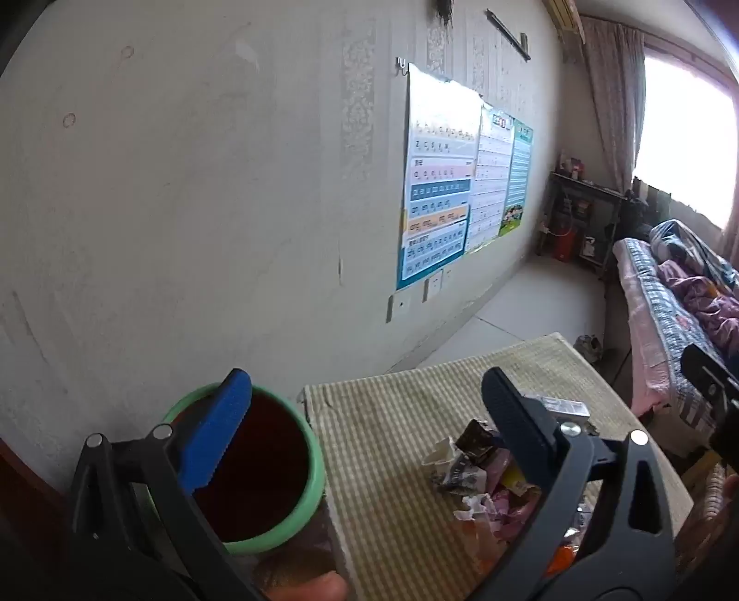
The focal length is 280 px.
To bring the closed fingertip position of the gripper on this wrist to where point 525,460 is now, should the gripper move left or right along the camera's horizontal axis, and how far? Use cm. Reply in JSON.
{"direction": "right", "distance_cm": 5.1}

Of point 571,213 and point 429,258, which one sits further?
point 571,213

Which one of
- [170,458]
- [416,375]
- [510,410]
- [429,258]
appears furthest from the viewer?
[429,258]

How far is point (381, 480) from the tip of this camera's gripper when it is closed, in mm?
246

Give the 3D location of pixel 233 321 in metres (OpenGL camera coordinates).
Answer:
(-0.229, -0.051, -0.449)

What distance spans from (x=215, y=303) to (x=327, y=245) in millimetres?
236

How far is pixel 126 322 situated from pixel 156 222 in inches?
6.09

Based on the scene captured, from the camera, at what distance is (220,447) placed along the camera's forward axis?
3.04 inches

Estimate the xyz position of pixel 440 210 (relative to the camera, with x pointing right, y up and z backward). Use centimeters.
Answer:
(21.2, 23.7, -78.3)

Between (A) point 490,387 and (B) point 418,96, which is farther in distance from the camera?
(B) point 418,96

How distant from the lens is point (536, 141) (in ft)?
4.22

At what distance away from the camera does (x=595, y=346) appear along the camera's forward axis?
3.345 ft

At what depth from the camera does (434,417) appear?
1.210 ft

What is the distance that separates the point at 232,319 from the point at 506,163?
1.19 m

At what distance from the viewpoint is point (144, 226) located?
0.28 meters

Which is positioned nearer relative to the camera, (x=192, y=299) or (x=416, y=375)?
(x=192, y=299)

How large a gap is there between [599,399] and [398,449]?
38.3 centimetres

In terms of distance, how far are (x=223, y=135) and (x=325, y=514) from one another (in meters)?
0.49

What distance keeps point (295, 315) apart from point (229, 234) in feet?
0.72

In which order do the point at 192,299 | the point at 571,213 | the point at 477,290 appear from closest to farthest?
the point at 192,299 < the point at 477,290 < the point at 571,213

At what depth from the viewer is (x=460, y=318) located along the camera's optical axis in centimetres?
122.8

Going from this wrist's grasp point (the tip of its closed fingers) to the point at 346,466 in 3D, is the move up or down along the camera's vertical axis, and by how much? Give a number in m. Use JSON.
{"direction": "down", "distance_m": 0.178}

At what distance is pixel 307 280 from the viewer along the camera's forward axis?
1.760 feet

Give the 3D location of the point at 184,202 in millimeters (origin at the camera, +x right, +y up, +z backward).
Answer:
(-249, 122, -316)

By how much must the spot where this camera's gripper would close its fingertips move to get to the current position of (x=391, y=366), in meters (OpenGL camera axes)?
(0.081, -0.216, -0.809)

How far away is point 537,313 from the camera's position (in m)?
1.39

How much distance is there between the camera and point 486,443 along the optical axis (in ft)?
0.96
